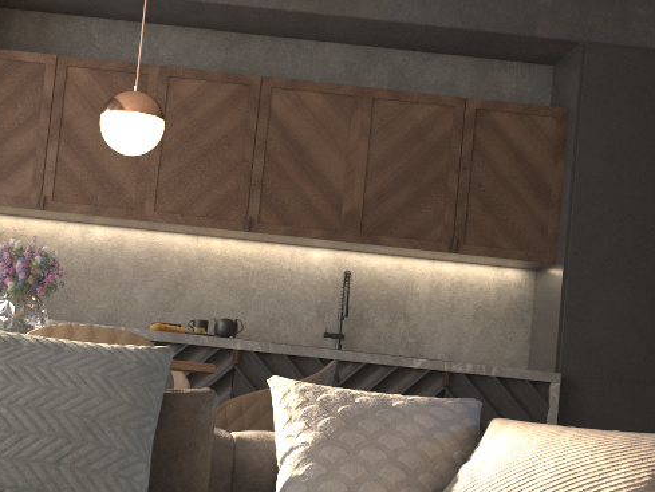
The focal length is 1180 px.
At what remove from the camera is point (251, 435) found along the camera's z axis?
2823 millimetres

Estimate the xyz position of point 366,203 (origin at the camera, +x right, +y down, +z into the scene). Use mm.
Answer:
(206, -232, 6559)

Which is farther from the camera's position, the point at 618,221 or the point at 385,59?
the point at 385,59

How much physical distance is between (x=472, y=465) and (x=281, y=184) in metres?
4.08

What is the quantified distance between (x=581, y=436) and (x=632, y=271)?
4138 mm

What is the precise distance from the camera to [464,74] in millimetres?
7072

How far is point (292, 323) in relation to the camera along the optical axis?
22.2 feet

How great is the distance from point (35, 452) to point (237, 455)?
1.82ft

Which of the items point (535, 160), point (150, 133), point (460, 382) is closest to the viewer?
point (150, 133)

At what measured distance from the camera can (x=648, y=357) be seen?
649 centimetres

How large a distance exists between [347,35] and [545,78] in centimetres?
120

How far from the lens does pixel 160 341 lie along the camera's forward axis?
6.10 metres

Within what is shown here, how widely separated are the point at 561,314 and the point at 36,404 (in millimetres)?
4448

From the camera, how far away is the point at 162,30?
6.88m

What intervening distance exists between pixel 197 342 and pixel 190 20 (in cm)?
191

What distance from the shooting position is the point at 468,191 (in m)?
6.63

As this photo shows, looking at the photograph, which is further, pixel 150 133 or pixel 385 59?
pixel 385 59

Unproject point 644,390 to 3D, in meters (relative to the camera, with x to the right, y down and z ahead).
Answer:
(1.66, 0.77, 6.46)

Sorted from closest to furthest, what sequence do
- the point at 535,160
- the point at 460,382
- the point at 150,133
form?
1. the point at 150,133
2. the point at 460,382
3. the point at 535,160

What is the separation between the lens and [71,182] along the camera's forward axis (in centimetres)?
637

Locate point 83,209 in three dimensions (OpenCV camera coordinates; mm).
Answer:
(-1326, -199, 6360)

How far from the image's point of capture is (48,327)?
3399 millimetres

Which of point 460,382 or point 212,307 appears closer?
point 460,382
